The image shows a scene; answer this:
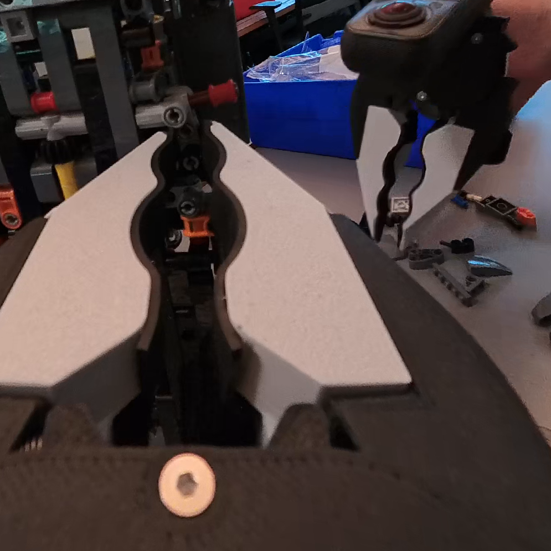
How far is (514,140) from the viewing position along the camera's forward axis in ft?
1.58

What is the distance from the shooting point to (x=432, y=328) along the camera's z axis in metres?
0.08

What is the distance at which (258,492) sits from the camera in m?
0.06

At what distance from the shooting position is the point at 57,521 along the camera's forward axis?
5.0cm

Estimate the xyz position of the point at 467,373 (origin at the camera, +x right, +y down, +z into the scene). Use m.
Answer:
(0.026, 0.012, 0.076)

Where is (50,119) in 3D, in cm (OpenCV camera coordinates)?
(-7.0, -4.8, 12.1)

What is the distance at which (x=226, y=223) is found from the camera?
101 millimetres

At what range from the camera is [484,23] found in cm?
24.6

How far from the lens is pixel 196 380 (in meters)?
0.17

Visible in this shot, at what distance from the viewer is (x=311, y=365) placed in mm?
72

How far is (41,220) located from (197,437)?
0.357ft

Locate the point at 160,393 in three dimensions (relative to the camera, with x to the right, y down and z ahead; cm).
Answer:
(-4.3, 3.9, 16.4)

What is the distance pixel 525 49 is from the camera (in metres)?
0.28
